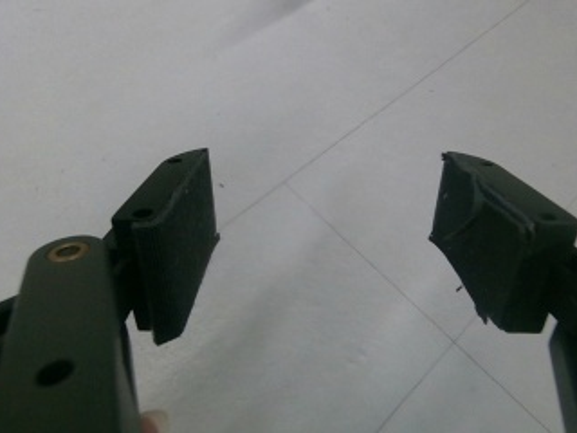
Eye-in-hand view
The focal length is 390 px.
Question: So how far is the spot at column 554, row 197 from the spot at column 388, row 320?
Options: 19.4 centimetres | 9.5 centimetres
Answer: 9.5 centimetres

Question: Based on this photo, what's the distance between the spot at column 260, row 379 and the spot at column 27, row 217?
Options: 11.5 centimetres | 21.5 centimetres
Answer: 11.5 centimetres

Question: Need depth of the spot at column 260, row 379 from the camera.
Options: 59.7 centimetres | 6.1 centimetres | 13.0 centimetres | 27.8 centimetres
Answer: 13.0 centimetres

